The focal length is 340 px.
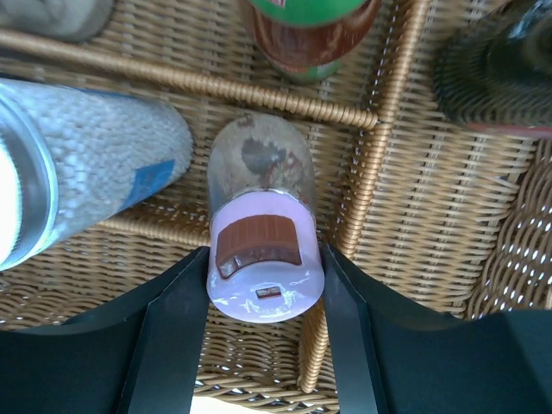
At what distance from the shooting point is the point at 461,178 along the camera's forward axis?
223 mm

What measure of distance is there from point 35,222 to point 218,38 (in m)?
0.16

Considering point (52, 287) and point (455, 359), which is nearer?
point (455, 359)

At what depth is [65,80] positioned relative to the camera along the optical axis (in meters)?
0.22

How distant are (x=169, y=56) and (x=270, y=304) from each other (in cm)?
17.2

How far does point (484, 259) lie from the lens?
0.23 meters

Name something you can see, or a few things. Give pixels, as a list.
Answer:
- pink-lidded glass shaker (261, 180)

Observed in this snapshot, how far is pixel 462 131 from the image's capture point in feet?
0.71

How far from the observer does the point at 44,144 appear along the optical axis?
0.10 metres

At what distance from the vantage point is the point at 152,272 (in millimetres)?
256

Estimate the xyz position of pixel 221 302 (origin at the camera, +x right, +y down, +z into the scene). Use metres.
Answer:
(-0.021, 0.034, 0.126)

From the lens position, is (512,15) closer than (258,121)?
Yes

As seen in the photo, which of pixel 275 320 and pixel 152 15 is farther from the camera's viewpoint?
pixel 152 15

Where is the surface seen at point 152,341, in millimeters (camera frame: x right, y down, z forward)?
(-27, 28, 72)

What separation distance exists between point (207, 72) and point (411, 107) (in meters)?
0.13

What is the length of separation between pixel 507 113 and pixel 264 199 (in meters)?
0.11

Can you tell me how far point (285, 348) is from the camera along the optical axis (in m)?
0.26

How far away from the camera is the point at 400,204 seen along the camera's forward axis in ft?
0.76
